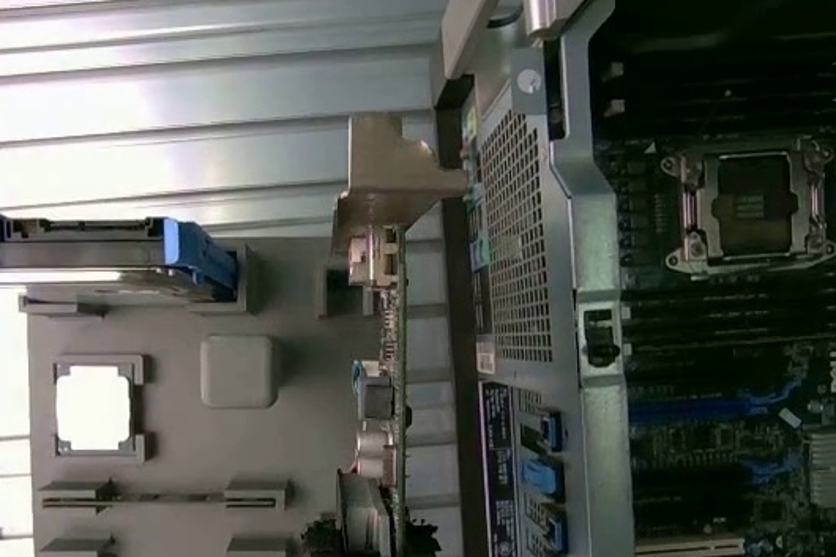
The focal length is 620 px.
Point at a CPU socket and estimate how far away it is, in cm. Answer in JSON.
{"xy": [753, 199], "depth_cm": 35.9}
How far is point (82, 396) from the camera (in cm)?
36.6
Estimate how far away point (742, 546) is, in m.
0.358
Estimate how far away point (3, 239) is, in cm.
23.1
